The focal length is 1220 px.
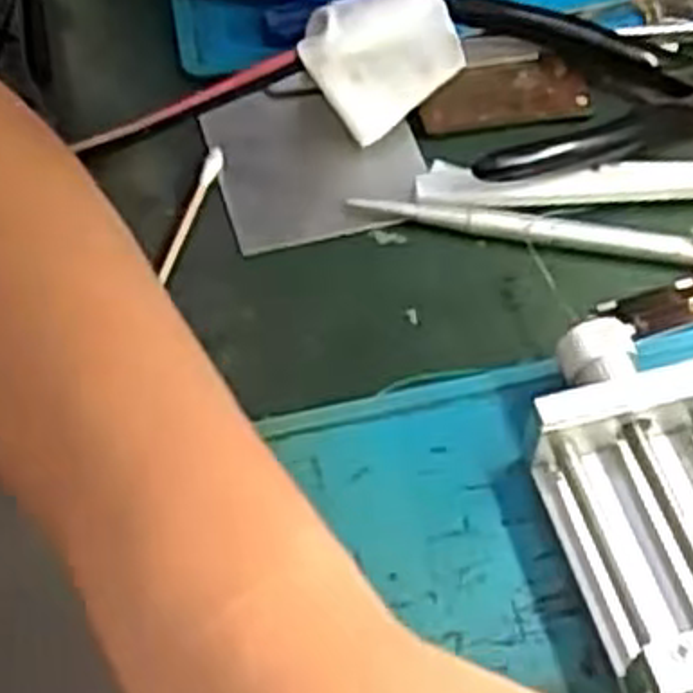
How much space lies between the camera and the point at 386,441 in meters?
0.340

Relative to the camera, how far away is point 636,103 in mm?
408

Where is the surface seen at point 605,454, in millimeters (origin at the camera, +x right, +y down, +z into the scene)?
(70, 29, 330)

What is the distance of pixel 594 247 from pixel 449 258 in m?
0.046

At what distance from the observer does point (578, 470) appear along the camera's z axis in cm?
32.5

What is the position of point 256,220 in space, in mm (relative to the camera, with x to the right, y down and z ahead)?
(-28, -40, 383)

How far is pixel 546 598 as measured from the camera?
0.318 metres

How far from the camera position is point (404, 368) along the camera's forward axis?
0.358 m

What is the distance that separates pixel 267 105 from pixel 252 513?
18.8 centimetres

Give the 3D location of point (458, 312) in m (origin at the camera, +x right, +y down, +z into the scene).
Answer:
(0.034, -0.011, 0.366)

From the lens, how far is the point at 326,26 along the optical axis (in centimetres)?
37.9

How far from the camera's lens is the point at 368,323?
1.190 feet

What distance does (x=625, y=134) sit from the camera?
0.387 metres

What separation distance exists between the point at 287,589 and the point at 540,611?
0.288ft

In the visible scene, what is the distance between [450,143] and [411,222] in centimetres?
3.8

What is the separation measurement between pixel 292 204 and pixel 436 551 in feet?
0.407

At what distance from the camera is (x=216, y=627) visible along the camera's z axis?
248mm

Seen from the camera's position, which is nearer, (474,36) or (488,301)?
(488,301)

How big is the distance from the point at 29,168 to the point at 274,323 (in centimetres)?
8.5
